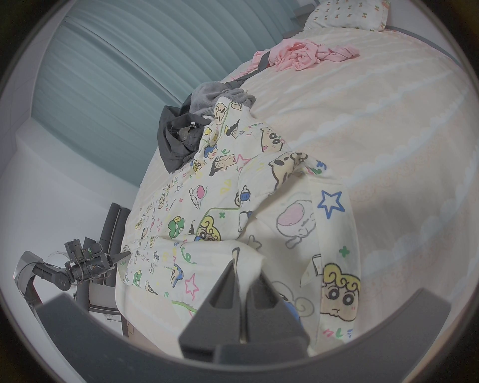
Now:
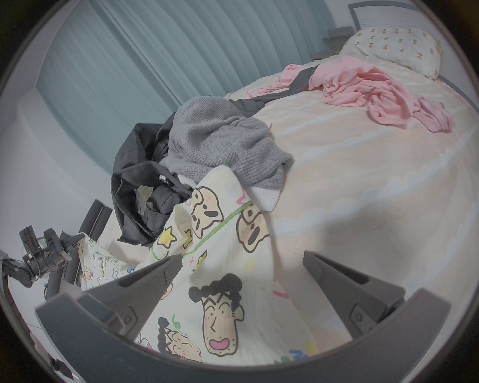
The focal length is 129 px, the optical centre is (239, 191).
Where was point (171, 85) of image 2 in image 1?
[166, 85]
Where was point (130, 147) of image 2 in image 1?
[168, 115]
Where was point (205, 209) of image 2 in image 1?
[220, 110]
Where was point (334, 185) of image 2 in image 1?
[269, 98]
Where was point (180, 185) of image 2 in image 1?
[205, 119]
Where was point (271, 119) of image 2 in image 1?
[247, 88]
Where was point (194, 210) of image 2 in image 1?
[216, 114]
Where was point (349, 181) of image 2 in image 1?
[275, 94]
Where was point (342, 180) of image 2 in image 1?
[272, 95]
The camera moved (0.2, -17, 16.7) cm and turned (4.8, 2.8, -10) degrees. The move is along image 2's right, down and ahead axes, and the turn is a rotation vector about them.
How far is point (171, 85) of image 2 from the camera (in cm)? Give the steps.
In image 1: (166, 85)
Lens distortion: too large to triangulate
Depth by eye ≈ 86.9 cm
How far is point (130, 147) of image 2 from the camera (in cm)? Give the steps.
In image 1: (168, 115)
Lens distortion: too large to triangulate
Depth by eye ≈ 18.7 cm
